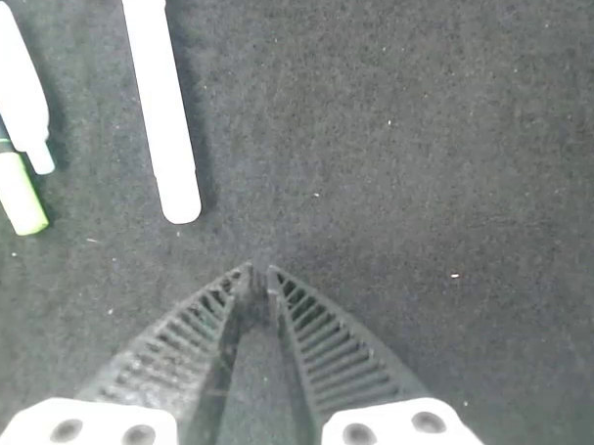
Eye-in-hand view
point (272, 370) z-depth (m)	0.140
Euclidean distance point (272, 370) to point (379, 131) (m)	0.083
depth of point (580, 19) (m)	0.138
